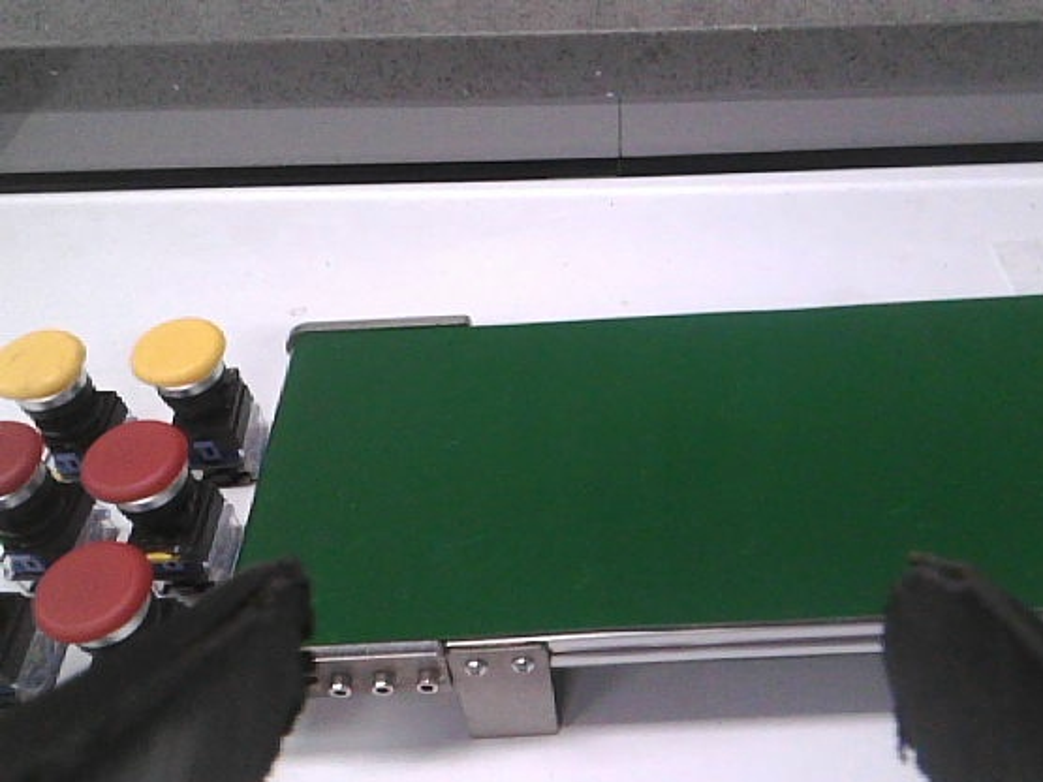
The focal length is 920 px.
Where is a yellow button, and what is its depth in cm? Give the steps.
Position in the image: (177, 356)
Edge pixels: (132, 353), (222, 353)
Span in the image = 222 - 132 = 90 px
True span ≈ 3.7 cm
Distance = focal length × true span / span in the image = 920 × 3.7 / 90 = 37.8 cm
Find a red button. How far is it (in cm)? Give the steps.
Position in the image: (94, 591)
Edge pixels: (36, 592), (149, 592)
Span in the image = 149 - 36 = 113 px
True span ≈ 3.7 cm
Distance = focal length × true span / span in the image = 920 × 3.7 / 113 = 30.1 cm
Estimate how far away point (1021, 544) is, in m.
0.32
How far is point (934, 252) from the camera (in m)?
0.53
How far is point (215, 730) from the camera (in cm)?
8.7
